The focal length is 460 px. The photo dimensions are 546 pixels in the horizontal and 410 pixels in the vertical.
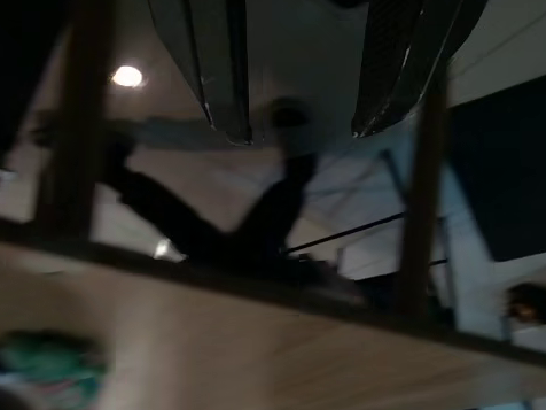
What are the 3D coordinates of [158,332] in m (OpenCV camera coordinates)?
(-0.086, 0.096, 0.348)

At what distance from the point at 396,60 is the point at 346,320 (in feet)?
0.904

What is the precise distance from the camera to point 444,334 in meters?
0.381

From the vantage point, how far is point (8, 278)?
27.0 cm

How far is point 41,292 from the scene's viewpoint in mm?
287

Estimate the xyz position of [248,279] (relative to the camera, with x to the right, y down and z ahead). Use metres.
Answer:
(-0.016, 0.049, 0.302)

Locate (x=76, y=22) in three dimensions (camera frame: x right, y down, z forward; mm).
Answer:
(-193, -179, 443)

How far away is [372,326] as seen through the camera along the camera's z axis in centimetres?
34.3

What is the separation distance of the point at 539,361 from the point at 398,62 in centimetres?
46.6

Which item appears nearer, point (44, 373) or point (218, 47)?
point (218, 47)

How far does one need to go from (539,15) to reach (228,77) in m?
1.070

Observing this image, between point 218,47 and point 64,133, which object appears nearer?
point 218,47

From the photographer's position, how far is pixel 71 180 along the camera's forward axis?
393 millimetres

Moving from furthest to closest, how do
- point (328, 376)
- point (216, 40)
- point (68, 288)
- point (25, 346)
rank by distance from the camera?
1. point (328, 376)
2. point (25, 346)
3. point (68, 288)
4. point (216, 40)

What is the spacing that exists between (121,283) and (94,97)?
0.228m

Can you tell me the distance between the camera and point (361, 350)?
390 millimetres

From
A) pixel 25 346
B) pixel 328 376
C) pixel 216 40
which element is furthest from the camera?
pixel 328 376

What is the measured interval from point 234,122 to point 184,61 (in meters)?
0.021

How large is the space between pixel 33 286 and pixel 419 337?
280 mm

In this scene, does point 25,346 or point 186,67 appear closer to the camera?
point 186,67

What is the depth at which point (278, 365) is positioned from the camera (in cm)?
43.0

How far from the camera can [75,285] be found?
278 mm

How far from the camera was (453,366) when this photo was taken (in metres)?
0.437
